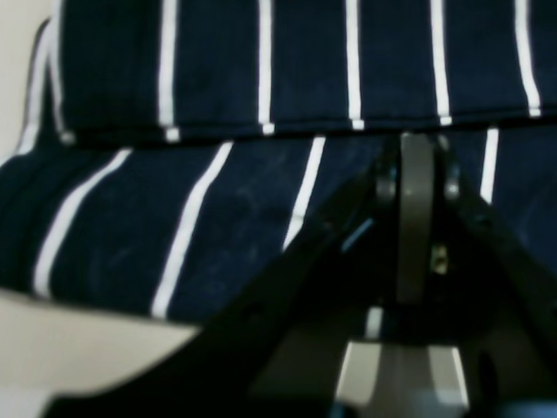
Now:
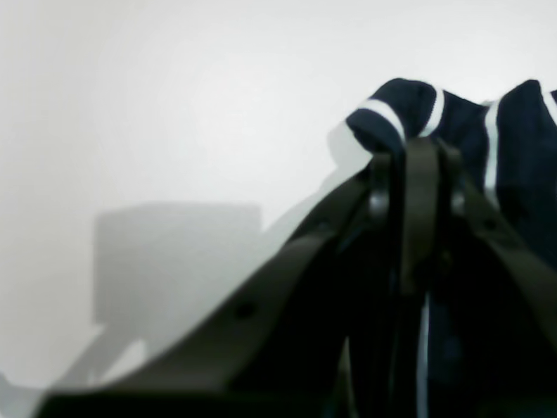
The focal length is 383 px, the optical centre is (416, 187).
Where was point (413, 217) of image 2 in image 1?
moved
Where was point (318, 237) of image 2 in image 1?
on the gripper
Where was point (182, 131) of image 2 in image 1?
out of view
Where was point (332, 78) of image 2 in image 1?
out of view
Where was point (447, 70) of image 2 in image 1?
out of view
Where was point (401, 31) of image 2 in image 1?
out of view
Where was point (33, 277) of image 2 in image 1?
out of view
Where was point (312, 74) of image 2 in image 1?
out of view
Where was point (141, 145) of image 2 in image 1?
out of view
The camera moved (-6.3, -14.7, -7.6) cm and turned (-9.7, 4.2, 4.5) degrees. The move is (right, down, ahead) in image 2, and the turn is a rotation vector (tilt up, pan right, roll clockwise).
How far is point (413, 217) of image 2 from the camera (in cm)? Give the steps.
In image 1: it moved, so can't triangulate
Estimated depth ≈ 9.9 cm
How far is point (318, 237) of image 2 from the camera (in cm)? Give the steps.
In image 1: it moves with the camera, so can't triangulate
Estimated depth ≈ 8.4 cm
